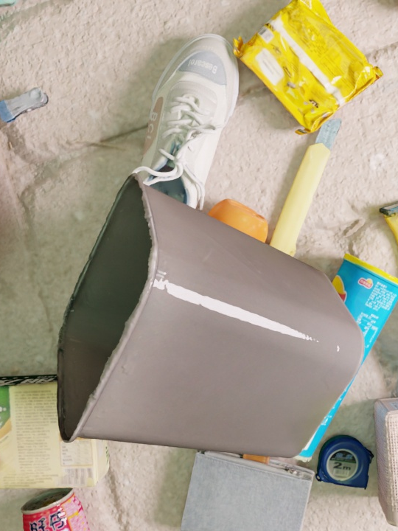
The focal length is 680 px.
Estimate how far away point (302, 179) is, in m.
0.715
